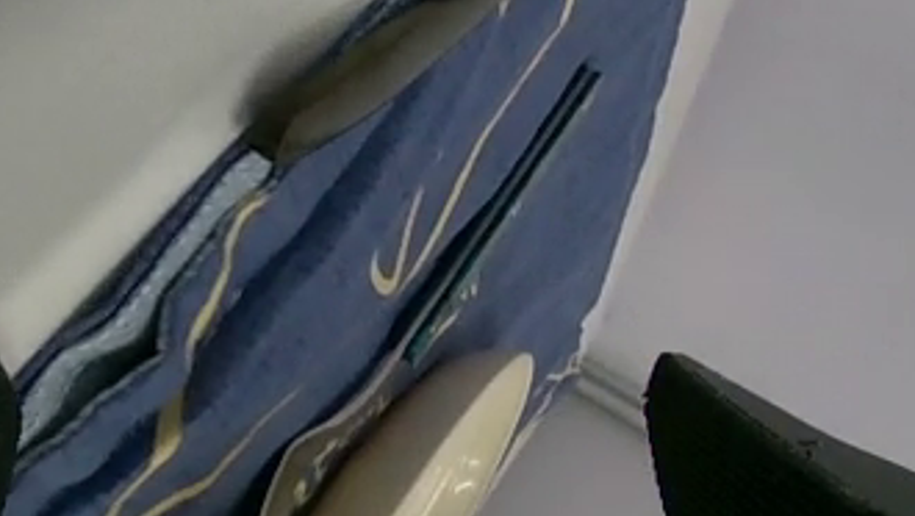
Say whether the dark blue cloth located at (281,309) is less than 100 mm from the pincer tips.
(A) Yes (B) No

(A) Yes

